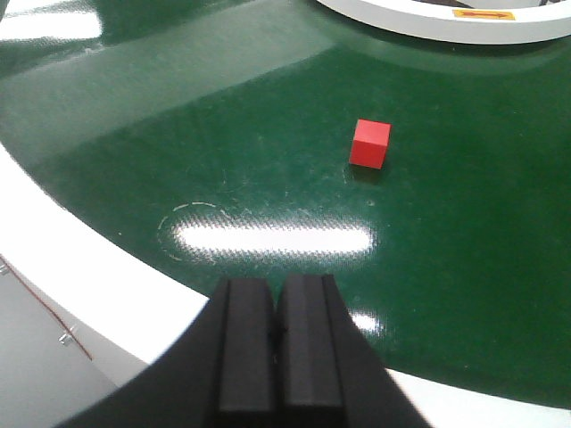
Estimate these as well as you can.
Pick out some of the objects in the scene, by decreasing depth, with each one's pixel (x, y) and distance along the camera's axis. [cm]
- white ring-shaped object: [413, 18], 61.6 cm
- red cube: [369, 147], 44.9 cm
- white ring-shaped object: [125, 312], 32.1 cm

